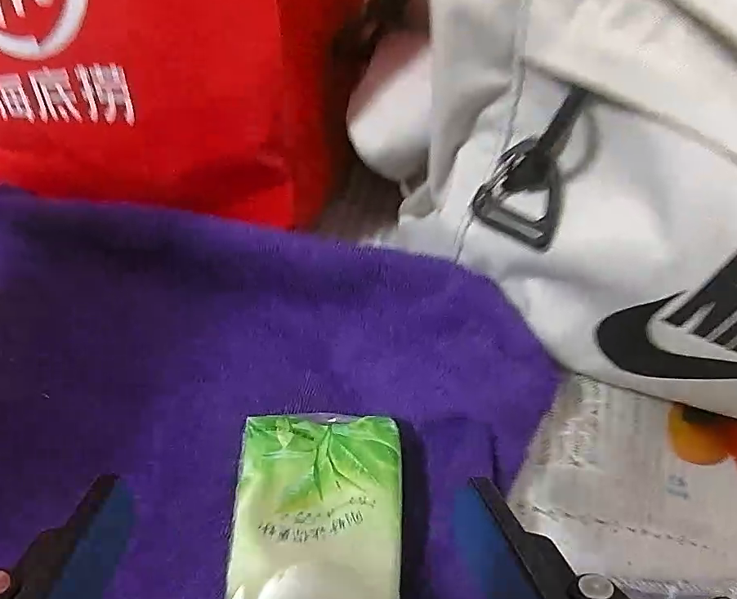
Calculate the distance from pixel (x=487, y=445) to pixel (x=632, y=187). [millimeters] 102 millimeters
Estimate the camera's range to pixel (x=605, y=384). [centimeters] 22.0 centimeters
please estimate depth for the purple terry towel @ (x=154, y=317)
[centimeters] 21.2 centimeters
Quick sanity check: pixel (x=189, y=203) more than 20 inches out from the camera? no
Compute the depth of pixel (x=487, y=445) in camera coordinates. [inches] 6.3 inches
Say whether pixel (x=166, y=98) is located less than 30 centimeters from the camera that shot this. yes
